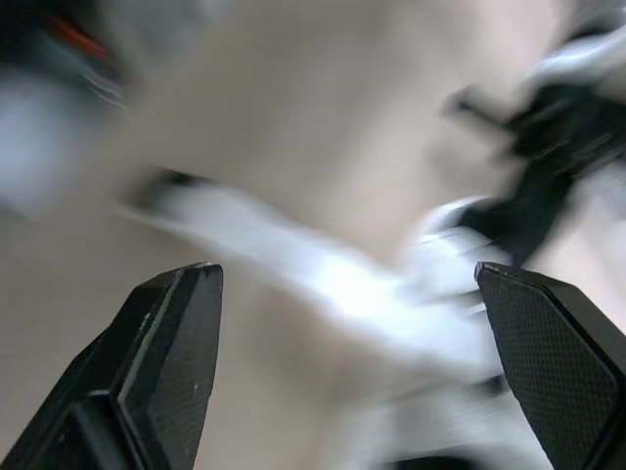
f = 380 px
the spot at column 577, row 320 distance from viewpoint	66 mm
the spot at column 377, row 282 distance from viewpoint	173 mm
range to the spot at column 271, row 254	148 mm
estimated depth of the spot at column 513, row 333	85 mm
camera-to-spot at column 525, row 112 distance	197 mm
